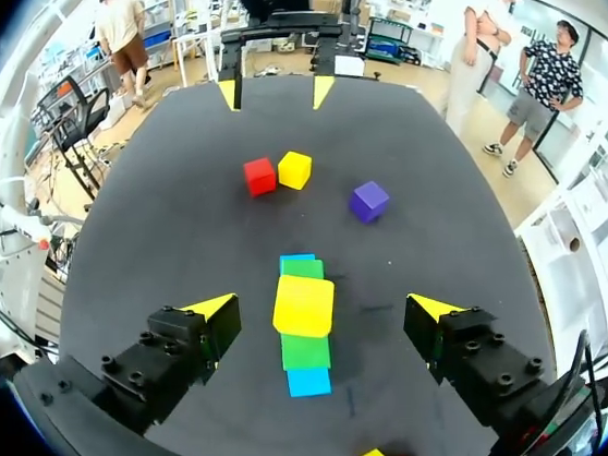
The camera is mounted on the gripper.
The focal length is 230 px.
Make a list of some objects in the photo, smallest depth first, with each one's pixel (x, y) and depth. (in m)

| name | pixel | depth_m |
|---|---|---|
| yellow cube | [435, 309] | 0.084 |
| green block | [299, 352] | 0.125 |
| blue block | [307, 382] | 0.137 |
| green block | [309, 268] | 0.158 |
| purple cube | [368, 201] | 0.243 |
| red cube | [259, 174] | 0.252 |
| yellow cube | [294, 170] | 0.261 |

